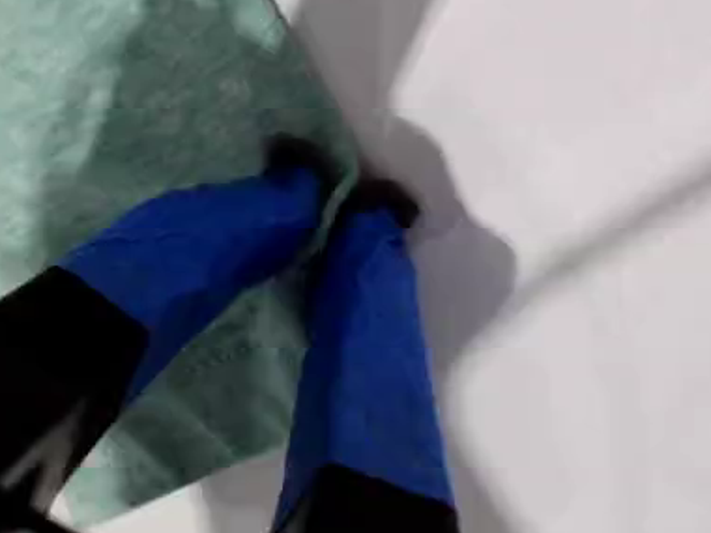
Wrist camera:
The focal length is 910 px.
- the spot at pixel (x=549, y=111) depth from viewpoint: 195 mm.
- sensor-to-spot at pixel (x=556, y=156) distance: 198 mm.
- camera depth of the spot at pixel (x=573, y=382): 218 mm.
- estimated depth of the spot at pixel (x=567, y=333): 214 mm.
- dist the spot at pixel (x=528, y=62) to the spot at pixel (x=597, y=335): 64 mm.
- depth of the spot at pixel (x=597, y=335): 212 mm.
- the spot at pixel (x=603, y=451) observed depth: 223 mm.
